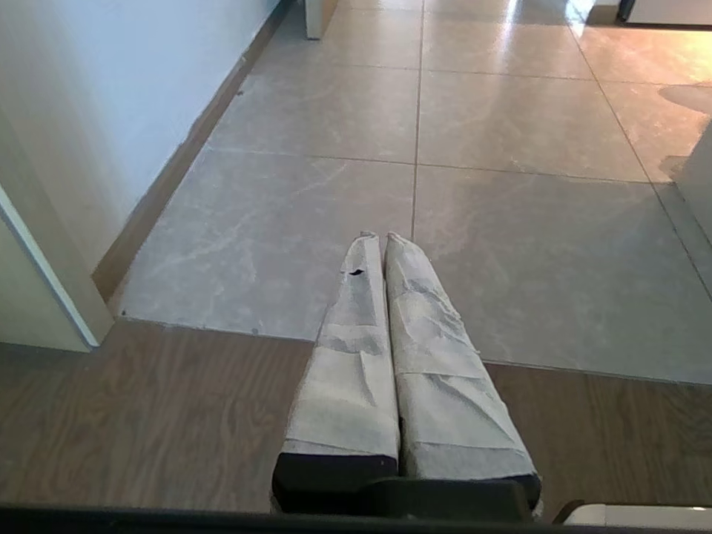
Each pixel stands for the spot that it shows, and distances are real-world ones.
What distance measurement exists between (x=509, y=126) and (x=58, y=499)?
1440 millimetres

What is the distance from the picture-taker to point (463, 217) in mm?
1180

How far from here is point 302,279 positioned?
101.4cm

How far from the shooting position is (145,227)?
1.079m

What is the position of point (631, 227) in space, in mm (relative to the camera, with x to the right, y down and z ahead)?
(654, -94, 1175)

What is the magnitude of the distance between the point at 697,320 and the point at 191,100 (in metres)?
1.295

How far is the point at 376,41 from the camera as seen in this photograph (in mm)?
1941

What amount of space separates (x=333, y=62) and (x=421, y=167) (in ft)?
2.395

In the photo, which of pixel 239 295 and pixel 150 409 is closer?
pixel 150 409

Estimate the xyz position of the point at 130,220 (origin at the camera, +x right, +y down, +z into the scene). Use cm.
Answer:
(-49.5, -10.1, 102.8)

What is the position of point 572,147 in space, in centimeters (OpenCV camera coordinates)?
(62.0, -34.2, 141.4)

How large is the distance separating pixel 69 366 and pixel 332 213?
64.6 cm

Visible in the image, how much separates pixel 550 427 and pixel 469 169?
74.0cm

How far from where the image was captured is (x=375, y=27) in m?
2.059

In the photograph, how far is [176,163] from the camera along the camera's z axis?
1.215 metres

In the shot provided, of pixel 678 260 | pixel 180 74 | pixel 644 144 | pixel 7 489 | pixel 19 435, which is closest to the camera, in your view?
pixel 7 489

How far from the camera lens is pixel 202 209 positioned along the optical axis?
1167 mm

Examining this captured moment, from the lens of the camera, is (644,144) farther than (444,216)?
Yes

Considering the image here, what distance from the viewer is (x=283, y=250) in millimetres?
1077

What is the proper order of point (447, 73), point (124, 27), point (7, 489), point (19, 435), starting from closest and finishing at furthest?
point (7, 489)
point (19, 435)
point (124, 27)
point (447, 73)

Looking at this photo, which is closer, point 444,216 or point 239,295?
point 239,295

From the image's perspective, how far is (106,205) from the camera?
3.109 ft

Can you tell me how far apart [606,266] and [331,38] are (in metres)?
1.432
